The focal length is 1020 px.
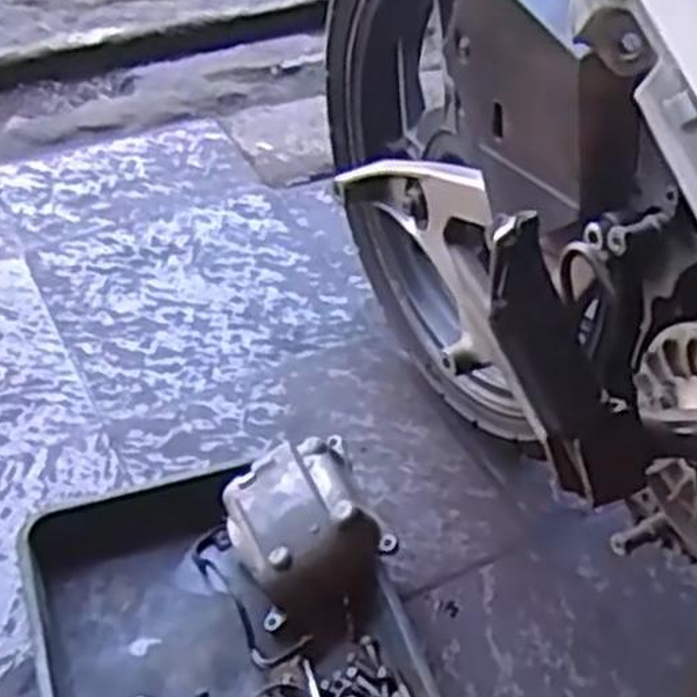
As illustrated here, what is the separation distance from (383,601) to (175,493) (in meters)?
0.21

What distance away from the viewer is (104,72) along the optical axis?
1525mm

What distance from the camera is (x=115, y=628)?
0.81 m

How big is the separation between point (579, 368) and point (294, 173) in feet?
3.04

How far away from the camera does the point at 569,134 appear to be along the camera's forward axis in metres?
0.56

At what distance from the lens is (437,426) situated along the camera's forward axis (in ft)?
3.21

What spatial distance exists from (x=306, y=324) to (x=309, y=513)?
1.067 ft

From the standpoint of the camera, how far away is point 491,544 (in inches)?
34.51

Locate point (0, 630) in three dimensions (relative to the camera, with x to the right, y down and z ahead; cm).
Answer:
(-27.9, 22.6, 81.0)

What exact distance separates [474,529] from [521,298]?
0.55 m

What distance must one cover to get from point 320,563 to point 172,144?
0.70m

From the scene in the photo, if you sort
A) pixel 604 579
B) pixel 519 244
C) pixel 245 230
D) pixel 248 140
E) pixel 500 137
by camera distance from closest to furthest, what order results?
pixel 519 244
pixel 500 137
pixel 604 579
pixel 245 230
pixel 248 140

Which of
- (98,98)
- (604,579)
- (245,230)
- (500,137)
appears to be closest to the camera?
(500,137)

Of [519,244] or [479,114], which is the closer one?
[519,244]

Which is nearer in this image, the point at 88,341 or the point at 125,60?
the point at 88,341

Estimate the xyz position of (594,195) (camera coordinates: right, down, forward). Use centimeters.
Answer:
(13.6, -8.4, 56.5)

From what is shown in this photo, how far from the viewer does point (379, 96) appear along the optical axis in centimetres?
93.2

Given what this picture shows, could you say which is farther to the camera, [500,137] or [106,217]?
[106,217]

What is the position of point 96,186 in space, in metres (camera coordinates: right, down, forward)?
(-0.301, -0.193, 1.242)

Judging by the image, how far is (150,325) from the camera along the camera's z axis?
107.1 cm

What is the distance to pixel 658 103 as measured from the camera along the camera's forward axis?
1.067 feet

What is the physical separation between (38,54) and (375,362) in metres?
0.82

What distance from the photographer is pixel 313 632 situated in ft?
2.64
